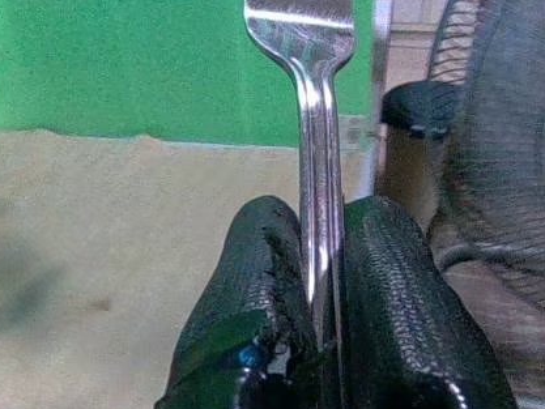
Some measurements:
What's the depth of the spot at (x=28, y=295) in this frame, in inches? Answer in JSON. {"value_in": 11.4}
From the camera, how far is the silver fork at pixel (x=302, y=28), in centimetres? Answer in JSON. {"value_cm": 12.0}
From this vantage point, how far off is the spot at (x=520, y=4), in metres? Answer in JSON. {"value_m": 0.362}
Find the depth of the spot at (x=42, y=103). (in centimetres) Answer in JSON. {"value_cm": 40.6}
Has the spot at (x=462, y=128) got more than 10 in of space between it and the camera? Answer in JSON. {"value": true}
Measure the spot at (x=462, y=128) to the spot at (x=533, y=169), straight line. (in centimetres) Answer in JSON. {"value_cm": 6.2}
